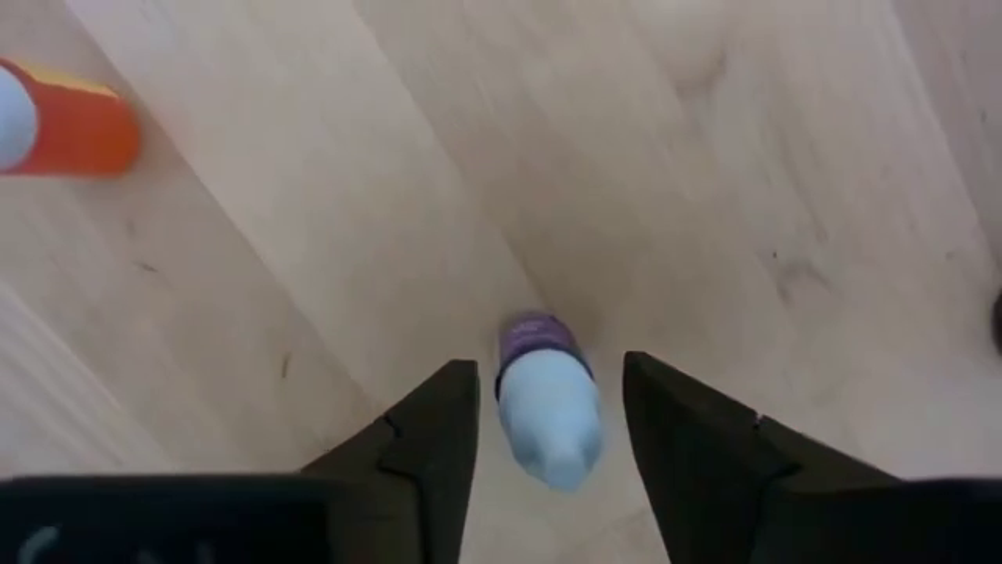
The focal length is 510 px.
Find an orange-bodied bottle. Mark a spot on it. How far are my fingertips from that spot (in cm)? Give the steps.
Where the fingertips would meet: at (552, 370), depth ≈ 10.9 cm
Orange-bodied bottle: at (68, 119), depth ≈ 8.7 cm
Forward = object depth - fingertip depth = 8.7 - 10.9 = -2.2 cm
Right of the fingertips ≈ -8.6 cm
Down from the fingertips ≈ -4.7 cm
Straight-line distance = √(forward² + right² + down²) = √((-2.2)² + (-8.6)² + (-4.7)²) = 10.0 cm
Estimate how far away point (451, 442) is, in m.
0.073
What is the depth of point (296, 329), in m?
0.117
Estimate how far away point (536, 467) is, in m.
0.083
